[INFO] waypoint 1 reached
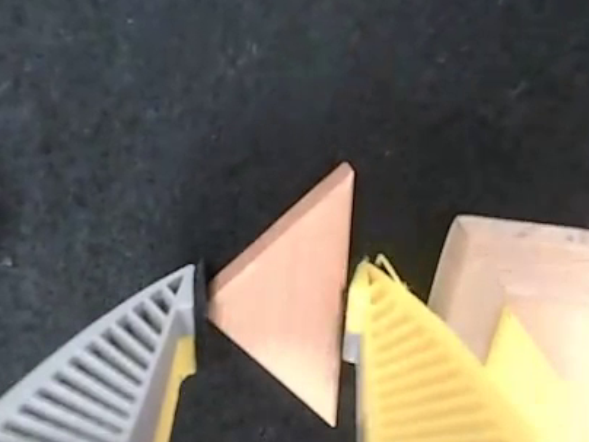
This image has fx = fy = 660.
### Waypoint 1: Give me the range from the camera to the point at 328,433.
126 mm

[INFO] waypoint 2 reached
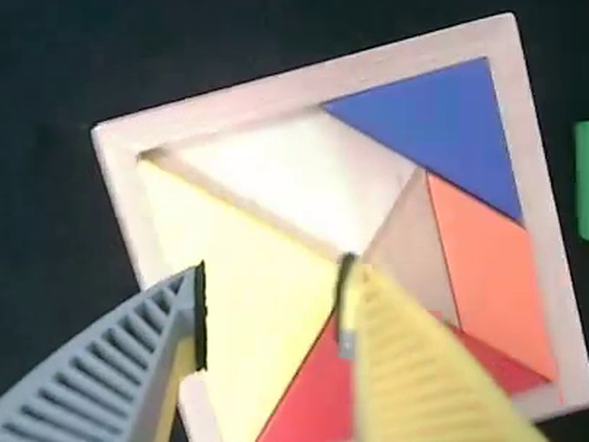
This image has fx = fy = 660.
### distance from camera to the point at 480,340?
198 mm

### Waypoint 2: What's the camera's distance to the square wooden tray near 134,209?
181 mm

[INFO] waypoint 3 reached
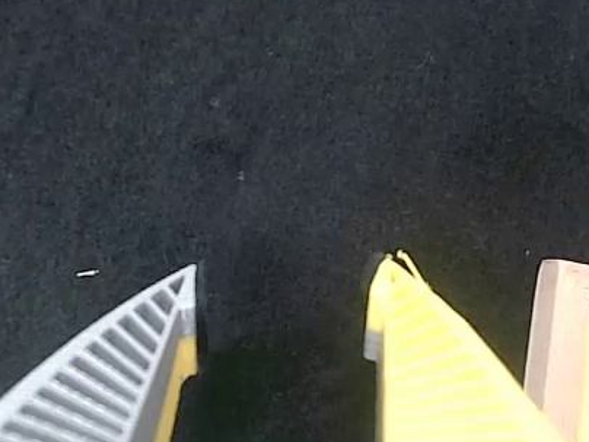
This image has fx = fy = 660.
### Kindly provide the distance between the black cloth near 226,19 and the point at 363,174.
49 mm

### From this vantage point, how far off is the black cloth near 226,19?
155 mm

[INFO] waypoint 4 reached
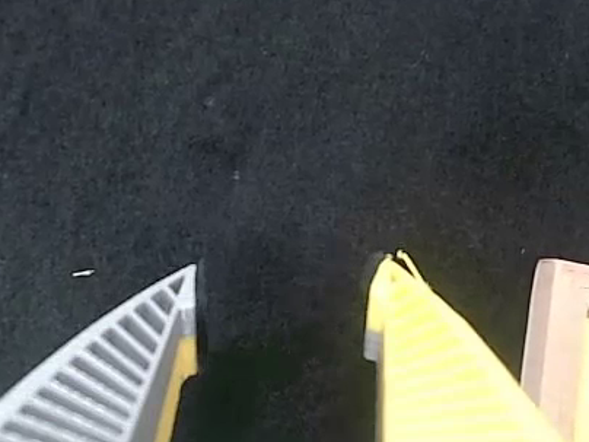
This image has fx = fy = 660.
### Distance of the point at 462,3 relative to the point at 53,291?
120 mm

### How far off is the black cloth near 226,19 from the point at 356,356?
84 mm

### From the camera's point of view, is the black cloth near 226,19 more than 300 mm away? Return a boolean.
false

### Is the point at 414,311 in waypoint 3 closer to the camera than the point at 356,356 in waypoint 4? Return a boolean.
true

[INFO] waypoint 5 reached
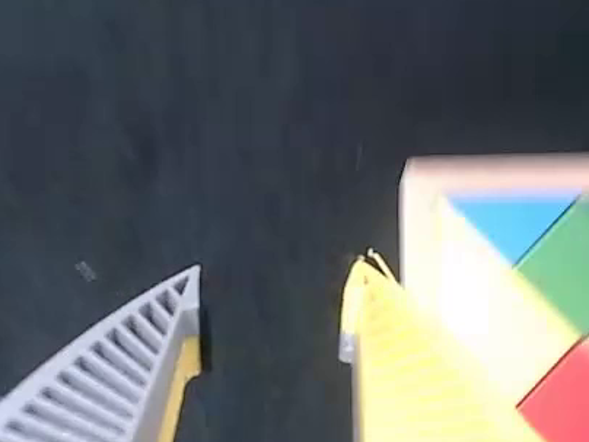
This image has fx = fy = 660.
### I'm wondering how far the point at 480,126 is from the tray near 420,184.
33 mm

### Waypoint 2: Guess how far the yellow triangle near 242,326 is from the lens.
192 mm

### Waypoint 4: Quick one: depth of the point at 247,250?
151 mm

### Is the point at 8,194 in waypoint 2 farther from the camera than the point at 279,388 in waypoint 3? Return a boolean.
true

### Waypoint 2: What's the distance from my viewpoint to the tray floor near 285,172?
186 mm

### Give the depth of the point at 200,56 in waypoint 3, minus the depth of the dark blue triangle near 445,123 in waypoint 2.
-35 mm

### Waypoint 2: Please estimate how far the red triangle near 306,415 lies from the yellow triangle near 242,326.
33 mm

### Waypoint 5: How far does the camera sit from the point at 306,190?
256 mm

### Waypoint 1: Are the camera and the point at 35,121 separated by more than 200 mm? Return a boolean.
false

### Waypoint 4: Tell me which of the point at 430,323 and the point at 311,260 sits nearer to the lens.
the point at 430,323

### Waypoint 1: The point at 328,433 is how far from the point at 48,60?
82 mm

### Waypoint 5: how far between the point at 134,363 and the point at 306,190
159 mm

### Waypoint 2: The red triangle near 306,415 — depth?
198 mm

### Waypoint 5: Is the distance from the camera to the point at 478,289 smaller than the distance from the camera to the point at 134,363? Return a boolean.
false

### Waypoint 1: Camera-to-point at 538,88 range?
100 mm

